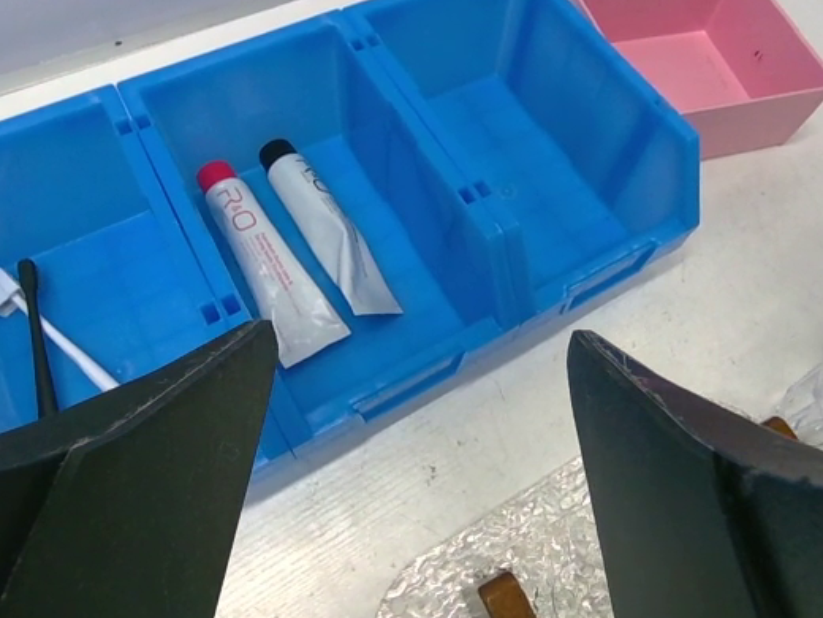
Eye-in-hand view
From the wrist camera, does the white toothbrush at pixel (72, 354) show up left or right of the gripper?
Pretty sure it's left.
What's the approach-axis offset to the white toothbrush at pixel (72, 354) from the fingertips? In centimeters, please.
11.8 cm forward.
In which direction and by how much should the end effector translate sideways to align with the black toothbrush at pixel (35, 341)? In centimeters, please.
About 25.0 cm left, I think.
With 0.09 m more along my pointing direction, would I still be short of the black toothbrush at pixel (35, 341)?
yes
